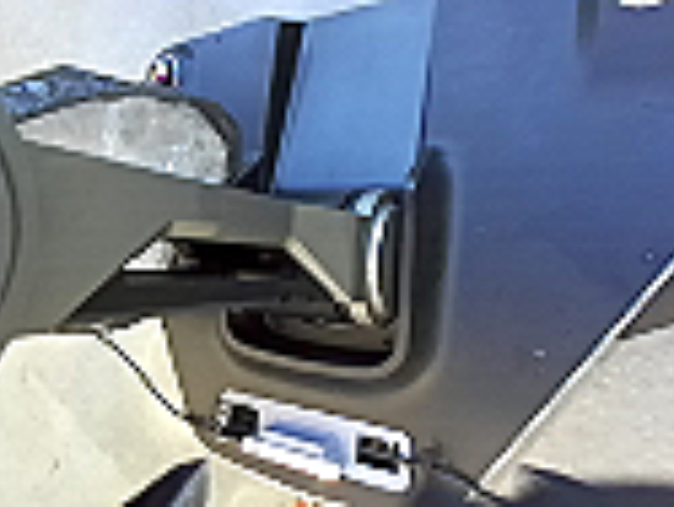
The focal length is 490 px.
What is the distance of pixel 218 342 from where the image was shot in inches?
21.28

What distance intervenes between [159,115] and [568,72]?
346 mm

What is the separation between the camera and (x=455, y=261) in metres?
0.43

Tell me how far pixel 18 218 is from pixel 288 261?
20.1 cm

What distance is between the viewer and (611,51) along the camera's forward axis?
412 millimetres

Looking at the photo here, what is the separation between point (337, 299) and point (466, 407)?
0.14 m

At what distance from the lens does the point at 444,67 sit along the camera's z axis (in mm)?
463

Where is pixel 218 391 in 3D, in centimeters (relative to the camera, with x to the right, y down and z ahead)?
(-13.8, 16.0, 55.4)

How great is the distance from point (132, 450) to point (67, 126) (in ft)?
3.20

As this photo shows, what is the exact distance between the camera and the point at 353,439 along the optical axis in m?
0.46

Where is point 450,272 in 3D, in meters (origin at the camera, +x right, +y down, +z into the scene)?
(0.097, 0.016, 0.431)

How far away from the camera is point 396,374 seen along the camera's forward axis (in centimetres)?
44.2

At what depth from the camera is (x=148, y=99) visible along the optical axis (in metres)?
0.40

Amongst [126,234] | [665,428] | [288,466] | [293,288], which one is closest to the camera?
[126,234]

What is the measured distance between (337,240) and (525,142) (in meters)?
0.19

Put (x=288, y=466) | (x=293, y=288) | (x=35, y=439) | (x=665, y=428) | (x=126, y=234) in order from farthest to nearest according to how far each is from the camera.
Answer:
(x=35, y=439), (x=665, y=428), (x=288, y=466), (x=293, y=288), (x=126, y=234)

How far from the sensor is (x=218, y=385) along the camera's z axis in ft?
1.82

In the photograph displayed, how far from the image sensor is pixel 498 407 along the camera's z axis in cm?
41.2

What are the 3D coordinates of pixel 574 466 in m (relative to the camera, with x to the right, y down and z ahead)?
(0.308, 0.279, 0.662)

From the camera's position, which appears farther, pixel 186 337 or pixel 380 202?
pixel 186 337

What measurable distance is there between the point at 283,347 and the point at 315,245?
7.32 inches

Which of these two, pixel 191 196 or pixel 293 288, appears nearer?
pixel 191 196

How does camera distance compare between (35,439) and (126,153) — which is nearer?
(126,153)
